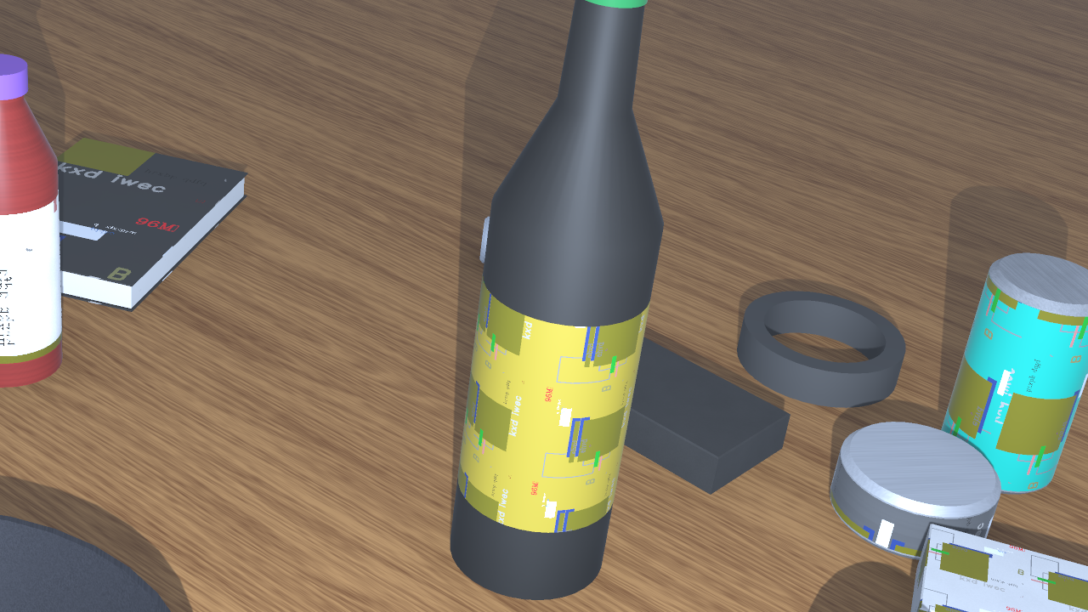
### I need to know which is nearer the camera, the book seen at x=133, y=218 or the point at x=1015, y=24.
book seen at x=133, y=218

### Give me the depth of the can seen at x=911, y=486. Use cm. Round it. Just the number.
80

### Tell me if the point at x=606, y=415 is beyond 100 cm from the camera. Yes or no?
no

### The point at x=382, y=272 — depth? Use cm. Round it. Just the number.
100

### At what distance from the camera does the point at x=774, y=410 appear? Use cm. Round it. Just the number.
87

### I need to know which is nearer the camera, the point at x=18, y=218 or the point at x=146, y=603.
point at x=146, y=603

